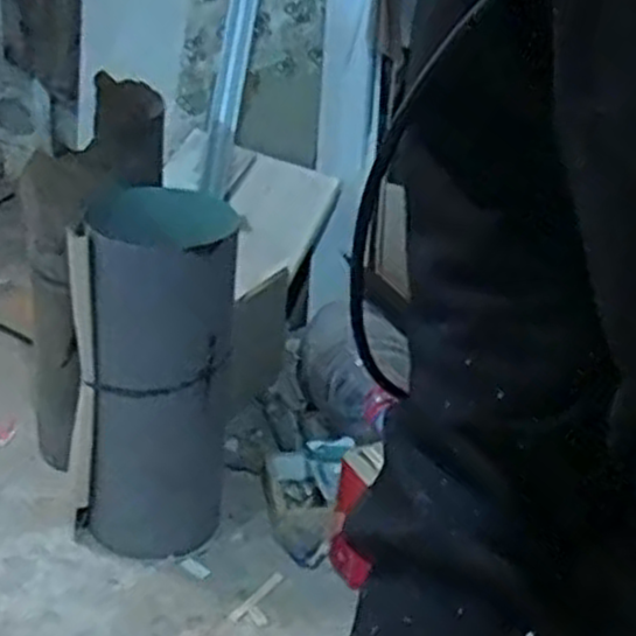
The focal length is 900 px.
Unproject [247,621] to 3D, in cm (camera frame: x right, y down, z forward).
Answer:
(-12.0, 52.2, 157.1)

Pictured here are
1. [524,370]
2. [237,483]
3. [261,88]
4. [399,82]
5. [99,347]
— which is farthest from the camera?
[261,88]

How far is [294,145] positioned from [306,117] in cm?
7.7

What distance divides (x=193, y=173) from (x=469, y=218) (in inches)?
79.50

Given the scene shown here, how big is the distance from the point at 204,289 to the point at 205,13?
3.432 ft

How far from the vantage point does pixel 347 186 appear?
222.8cm

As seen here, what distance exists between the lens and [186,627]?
5.076 ft

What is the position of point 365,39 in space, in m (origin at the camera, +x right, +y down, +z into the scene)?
(0.118, -0.690, 2.201)

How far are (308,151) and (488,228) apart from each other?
6.396ft

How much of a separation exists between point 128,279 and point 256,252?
760 millimetres

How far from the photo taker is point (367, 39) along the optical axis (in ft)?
7.203

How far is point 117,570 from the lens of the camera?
64.44 inches

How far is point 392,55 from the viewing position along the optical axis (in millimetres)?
2036

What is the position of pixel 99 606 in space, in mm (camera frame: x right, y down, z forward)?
(-376, 497, 1577)

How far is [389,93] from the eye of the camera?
2.091 meters

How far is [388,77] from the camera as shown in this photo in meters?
2.067

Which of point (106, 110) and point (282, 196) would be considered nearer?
point (106, 110)

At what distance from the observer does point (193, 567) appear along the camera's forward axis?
1.678 metres

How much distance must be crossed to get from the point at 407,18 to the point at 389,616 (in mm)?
1853

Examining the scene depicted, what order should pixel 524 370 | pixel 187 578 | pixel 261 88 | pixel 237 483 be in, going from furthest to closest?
pixel 261 88, pixel 237 483, pixel 187 578, pixel 524 370

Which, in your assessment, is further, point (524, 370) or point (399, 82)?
point (399, 82)

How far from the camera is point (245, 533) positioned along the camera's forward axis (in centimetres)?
175.6

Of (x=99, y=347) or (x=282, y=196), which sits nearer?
(x=99, y=347)
